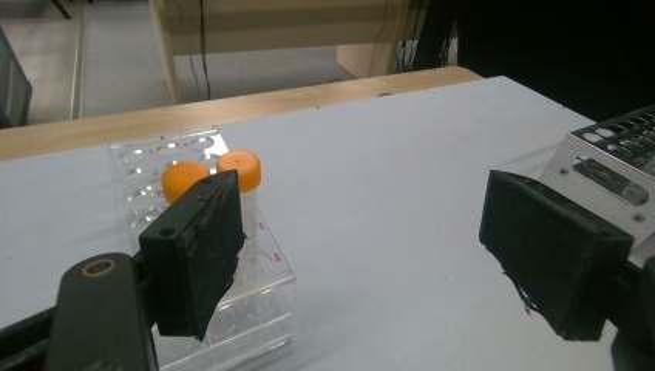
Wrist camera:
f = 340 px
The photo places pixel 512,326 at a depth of 24 centimeters.
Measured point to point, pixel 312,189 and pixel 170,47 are 134 centimeters apart.
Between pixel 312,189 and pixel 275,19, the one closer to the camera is pixel 312,189.
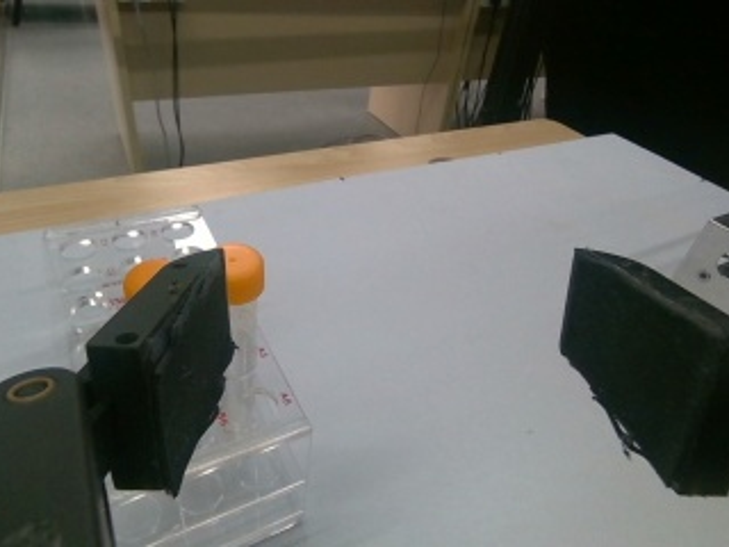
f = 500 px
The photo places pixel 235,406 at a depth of 18 centimeters.
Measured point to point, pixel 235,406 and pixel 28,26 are 377 centimeters apart.
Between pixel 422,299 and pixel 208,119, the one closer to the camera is pixel 422,299.
